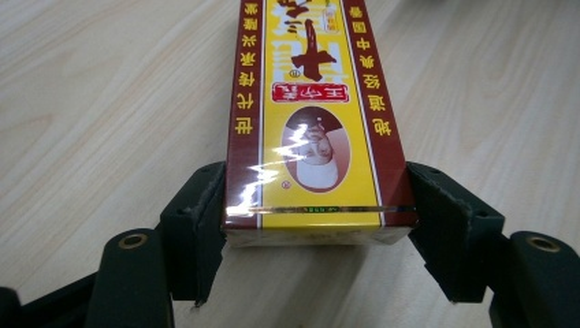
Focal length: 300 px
Tell me which of the spot at pixel column 333, row 284 and the spot at pixel column 502, row 55 sits nearer to the lens.
=> The nearer one is the spot at pixel column 333, row 284.
Camera distance of the spot at pixel column 530, row 167? A rough figure will do.
=> Maybe 14 cm.
What's farther from the viewpoint: the spot at pixel column 163, row 193 or the spot at pixel column 222, row 181?
=> The spot at pixel column 163, row 193, it's more distant.
Of the two, the spot at pixel column 270, row 30 and the spot at pixel column 412, row 33, which is closest to the camera?
=> It's the spot at pixel column 270, row 30.
